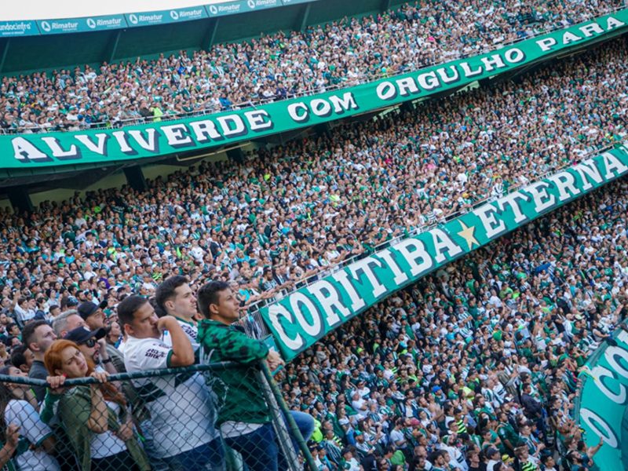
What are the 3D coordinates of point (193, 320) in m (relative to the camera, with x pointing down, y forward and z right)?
(0.62, 5.23, -0.88)

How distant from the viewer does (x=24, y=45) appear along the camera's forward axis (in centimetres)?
2307

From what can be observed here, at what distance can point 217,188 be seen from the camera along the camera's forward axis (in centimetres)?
2122

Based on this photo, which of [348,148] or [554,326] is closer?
[554,326]

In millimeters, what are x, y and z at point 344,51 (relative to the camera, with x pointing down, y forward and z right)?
(-7361, 28380, 1212)

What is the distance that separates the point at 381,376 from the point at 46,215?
9298 millimetres

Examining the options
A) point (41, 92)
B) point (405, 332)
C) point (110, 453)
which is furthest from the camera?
point (41, 92)

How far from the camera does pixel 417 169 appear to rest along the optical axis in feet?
77.5

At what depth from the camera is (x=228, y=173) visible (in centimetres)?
2223

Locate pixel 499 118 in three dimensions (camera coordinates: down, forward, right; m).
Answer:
(-4.67, 27.99, 7.39)

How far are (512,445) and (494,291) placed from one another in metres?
7.14

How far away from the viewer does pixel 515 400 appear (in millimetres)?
14363

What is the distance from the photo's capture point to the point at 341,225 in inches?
738

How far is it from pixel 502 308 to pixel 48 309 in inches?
434

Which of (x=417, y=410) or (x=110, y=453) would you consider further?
(x=417, y=410)

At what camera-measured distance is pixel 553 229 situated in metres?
23.2

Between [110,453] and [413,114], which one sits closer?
[110,453]

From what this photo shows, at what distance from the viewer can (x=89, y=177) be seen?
69.5 feet

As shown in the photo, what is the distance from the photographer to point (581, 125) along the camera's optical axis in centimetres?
2742

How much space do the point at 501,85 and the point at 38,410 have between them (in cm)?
2879

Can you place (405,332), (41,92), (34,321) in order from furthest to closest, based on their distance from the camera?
(41,92), (405,332), (34,321)

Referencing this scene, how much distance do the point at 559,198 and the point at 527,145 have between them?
11.9 ft

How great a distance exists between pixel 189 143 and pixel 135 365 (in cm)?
1672
